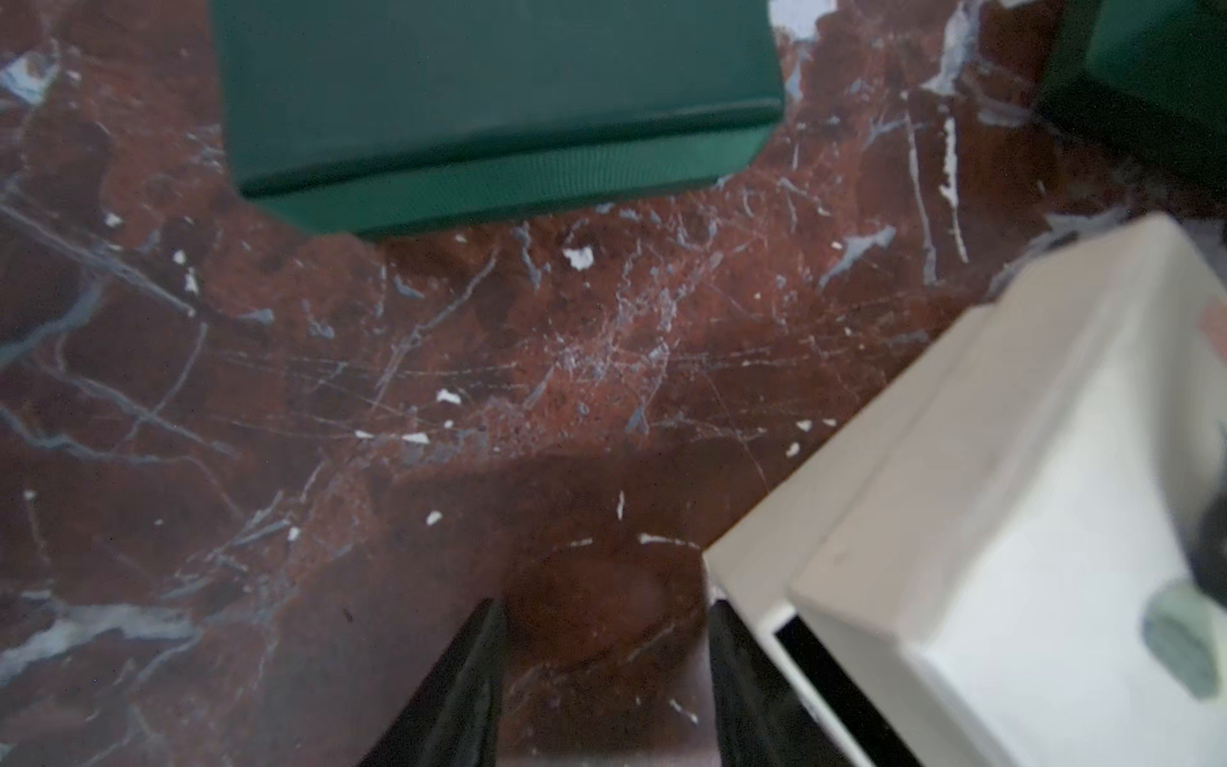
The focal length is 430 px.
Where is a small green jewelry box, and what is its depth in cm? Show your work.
Position in the image: (411, 116)
Opposite edges: (225, 118), (780, 118)
Size in the image = 780 - 225 = 555 px
True size ≈ 8.2 cm
Distance = focal length * true size / size in the image = 430 * 8.2 / 555 = 6.4 cm
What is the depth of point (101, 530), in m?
0.094
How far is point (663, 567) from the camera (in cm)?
10.1
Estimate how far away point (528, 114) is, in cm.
6.4
